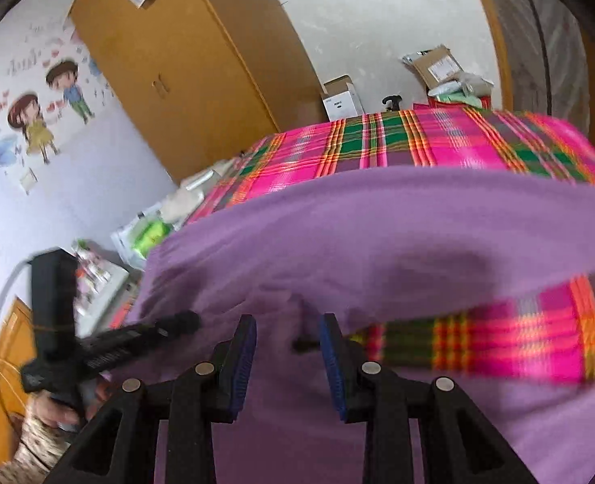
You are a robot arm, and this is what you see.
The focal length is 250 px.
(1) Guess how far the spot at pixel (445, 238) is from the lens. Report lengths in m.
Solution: approximately 0.175 m
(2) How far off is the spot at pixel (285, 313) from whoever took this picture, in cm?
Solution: approximately 18.9 cm
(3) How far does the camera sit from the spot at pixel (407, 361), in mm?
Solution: approximately 133 mm
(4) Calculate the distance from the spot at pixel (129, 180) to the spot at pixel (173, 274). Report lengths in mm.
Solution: approximately 1186 mm
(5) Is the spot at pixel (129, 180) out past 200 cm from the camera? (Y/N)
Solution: N
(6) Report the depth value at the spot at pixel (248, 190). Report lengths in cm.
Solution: approximately 39.3 cm
